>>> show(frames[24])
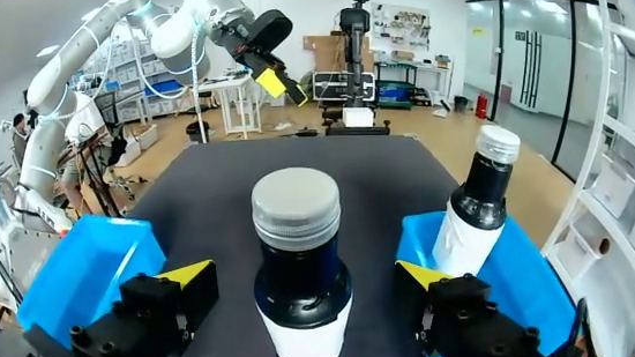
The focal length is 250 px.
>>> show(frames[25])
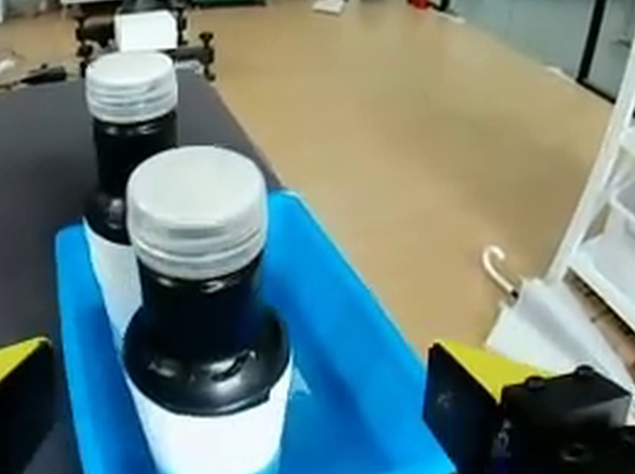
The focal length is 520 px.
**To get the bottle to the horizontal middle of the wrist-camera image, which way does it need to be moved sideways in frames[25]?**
right

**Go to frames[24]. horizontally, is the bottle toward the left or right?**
right

